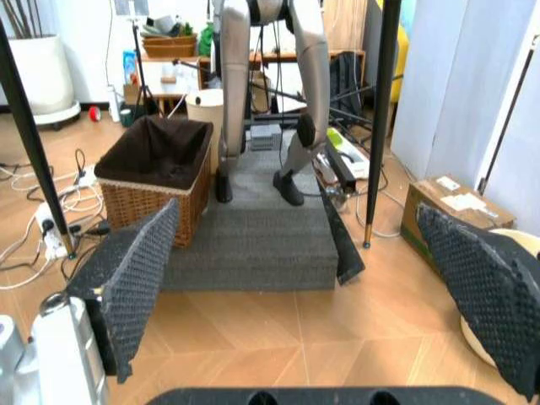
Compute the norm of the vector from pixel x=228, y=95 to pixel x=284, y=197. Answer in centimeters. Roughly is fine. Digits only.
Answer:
46
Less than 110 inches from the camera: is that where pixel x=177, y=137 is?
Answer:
yes
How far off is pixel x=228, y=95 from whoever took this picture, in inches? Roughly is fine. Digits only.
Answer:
36
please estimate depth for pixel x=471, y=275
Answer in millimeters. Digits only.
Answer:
97
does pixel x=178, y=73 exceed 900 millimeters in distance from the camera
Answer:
yes
